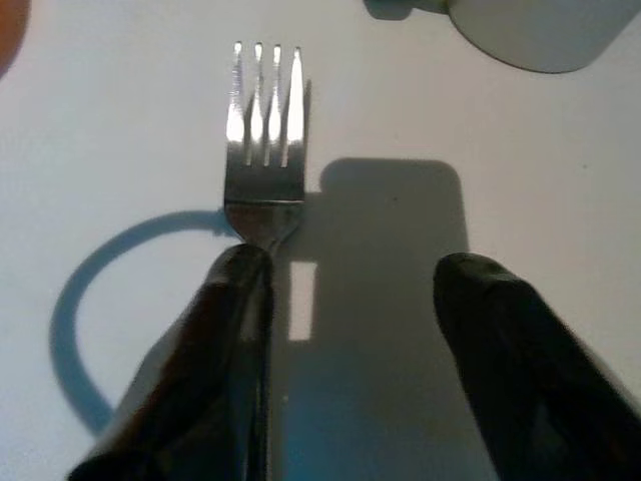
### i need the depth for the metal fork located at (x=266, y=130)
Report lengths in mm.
It's 138 mm away.

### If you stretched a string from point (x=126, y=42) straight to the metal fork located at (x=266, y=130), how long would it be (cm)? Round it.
roughly 7 cm

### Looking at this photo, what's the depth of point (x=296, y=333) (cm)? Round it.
Somewhere near 12 cm.

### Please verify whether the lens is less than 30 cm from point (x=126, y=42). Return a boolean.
true

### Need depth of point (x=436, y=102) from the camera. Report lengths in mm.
I'd say 164 mm.

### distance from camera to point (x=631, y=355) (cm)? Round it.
Depth: 12 cm.

